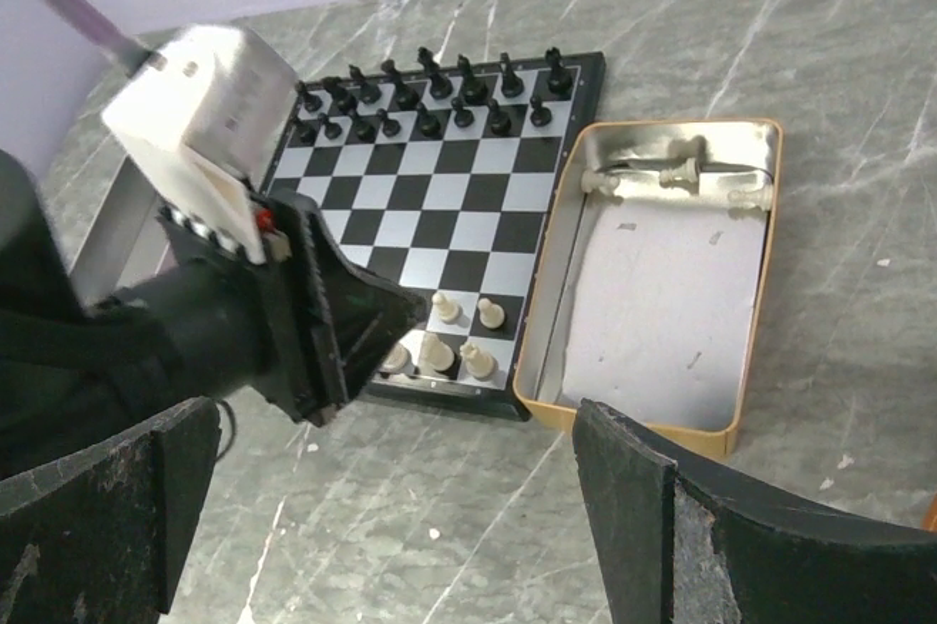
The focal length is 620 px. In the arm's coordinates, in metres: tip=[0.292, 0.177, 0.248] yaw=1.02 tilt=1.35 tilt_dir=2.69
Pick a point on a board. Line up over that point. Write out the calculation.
Board: pixel (435, 200)
Where the gripper would land: (575, 547)
Offset right in the picture ≈ -0.074 m
Offset up in the picture ≈ 0.250 m
Picture right, in the arm's axes = (cos(yaw), sin(yaw)) = (cos(1.02), sin(1.02)) = (0.523, 0.852)
Picture up, in the arm's axes = (-sin(yaw), cos(yaw)) = (-0.852, 0.523)
Move = offset right × picture right + offset up × picture up = -0.074 × (0.523, 0.852) + 0.250 × (-0.852, 0.523) = (-0.252, 0.068) m
Target = tip + move = (0.292, 0.177) + (-0.252, 0.068) = (0.040, 0.245) m
Distance to move = √((-0.252)² + 0.068²) = 0.261 m
Lined up before moving (within 0.02 m)? 0.261 ≥ 0.02, so no
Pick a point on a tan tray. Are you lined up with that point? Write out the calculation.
Tan tray: pixel (652, 264)
Where the gripper would land: (575, 547)
Offset right in the picture ≈ 0.068 m
Offset up in the picture ≈ 0.168 m
Picture right, in the arm's axes = (cos(yaw), sin(yaw)) = (cos(1.02), sin(1.02)) = (0.523, 0.852)
Picture up, in the arm's axes = (-sin(yaw), cos(yaw)) = (-0.852, 0.523)
Move = offset right × picture right + offset up × picture up = 0.068 × (0.523, 0.852) + 0.168 × (-0.852, 0.523) = (-0.108, 0.146) m
Target = tip + move = (0.292, 0.177) + (-0.108, 0.146) = (0.184, 0.323) m
Distance to move = √((-0.108)² + 0.146²) = 0.182 m
Lined up (within 0.02 m)? 0.182 ≥ 0.02, so no
